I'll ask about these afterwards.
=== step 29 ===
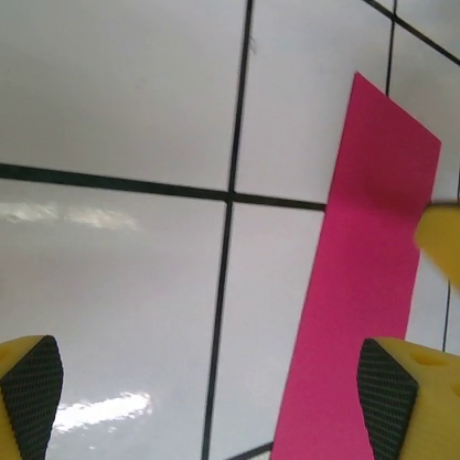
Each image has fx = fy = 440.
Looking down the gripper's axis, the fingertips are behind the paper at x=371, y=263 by eleven centimetres.
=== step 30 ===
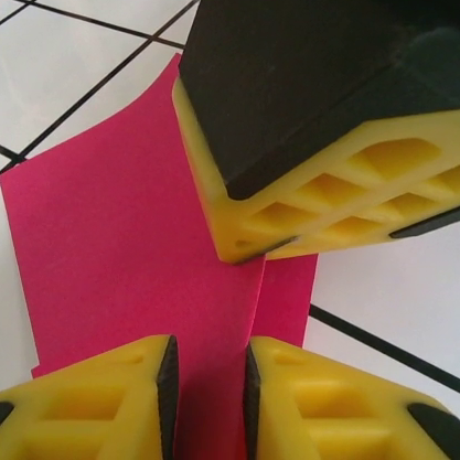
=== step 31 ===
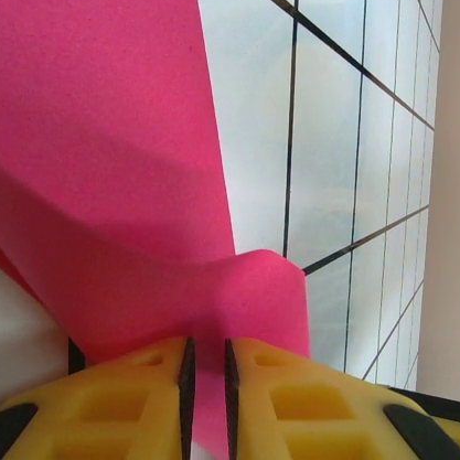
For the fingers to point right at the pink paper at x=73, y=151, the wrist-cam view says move up.
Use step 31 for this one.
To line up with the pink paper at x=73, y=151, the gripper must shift left.
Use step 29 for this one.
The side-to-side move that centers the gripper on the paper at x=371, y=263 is eight centimetres right.
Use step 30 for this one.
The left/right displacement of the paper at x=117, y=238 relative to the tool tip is three centimetres left.
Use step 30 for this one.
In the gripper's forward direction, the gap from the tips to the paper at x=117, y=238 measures six centimetres.
